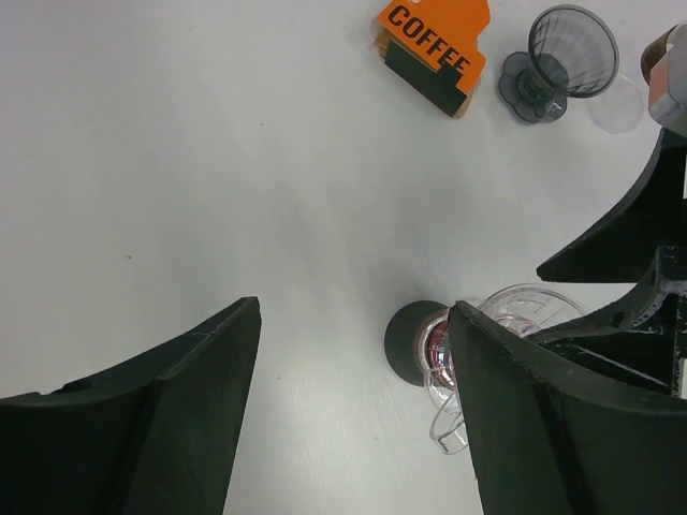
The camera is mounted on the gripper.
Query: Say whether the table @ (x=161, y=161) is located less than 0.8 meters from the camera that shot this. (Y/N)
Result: Y
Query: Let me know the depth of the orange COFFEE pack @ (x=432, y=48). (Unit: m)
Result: 0.438
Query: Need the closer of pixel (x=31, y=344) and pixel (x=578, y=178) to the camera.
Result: pixel (x=31, y=344)
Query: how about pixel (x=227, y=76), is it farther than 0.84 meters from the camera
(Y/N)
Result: N
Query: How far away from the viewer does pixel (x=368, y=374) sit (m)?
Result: 0.439
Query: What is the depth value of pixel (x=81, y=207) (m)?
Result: 0.412
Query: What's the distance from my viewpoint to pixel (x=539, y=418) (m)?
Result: 0.076
